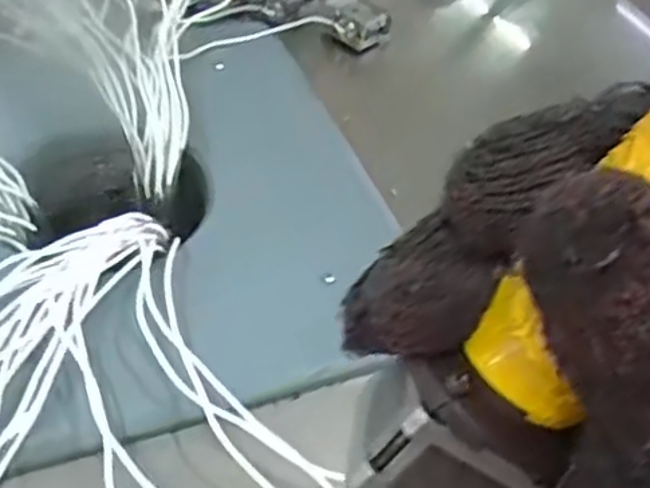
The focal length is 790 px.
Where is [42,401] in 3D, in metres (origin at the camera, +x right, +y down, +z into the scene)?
(-0.130, 0.073, 0.361)

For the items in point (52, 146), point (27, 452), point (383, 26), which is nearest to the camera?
point (27, 452)

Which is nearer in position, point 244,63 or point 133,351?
point 133,351

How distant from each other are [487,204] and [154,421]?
255 millimetres

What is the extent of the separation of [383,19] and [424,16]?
229 mm

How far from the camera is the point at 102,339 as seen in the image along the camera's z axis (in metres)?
0.390

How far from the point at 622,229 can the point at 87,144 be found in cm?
46.1

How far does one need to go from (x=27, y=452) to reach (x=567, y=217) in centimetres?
29.3

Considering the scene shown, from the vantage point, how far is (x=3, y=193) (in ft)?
1.457

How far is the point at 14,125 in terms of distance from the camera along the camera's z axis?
526mm

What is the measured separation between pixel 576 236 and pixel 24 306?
12.24 inches

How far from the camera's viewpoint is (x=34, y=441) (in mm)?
354

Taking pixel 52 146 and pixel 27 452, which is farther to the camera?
pixel 52 146

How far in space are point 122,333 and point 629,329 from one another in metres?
0.303

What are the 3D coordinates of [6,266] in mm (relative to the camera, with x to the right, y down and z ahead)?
(-161, 11, 395)

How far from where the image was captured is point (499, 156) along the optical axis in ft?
0.536

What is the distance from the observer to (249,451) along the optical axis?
0.352 meters

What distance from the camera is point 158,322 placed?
380 mm

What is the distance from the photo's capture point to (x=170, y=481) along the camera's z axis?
1.200 ft

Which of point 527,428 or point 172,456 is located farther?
point 172,456

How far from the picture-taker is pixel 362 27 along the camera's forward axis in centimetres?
61.0

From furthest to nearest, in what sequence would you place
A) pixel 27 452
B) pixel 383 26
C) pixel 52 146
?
1. pixel 383 26
2. pixel 52 146
3. pixel 27 452

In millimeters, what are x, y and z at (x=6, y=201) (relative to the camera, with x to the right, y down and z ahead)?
(-180, -24, 443)
